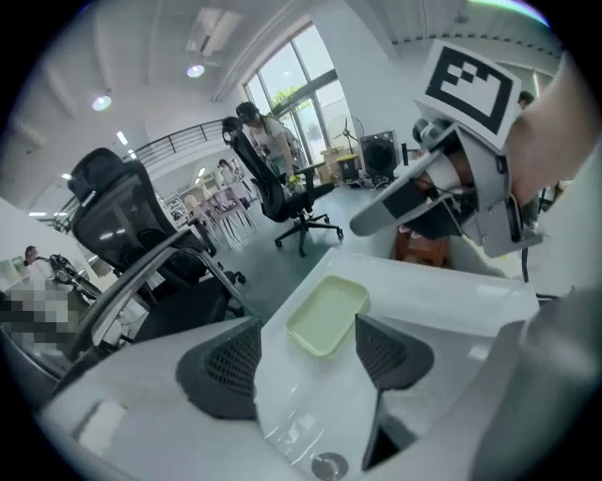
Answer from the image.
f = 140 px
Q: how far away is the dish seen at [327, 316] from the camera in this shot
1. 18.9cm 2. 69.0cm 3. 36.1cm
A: 1
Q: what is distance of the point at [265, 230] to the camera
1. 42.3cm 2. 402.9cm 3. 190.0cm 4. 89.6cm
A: 3
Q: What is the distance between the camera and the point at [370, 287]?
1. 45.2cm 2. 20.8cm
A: 2
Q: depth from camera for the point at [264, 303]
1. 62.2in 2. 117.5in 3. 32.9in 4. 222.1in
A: 3
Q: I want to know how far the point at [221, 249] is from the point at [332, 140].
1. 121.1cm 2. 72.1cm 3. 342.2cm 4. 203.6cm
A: 3
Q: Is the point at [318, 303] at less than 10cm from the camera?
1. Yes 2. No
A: 2
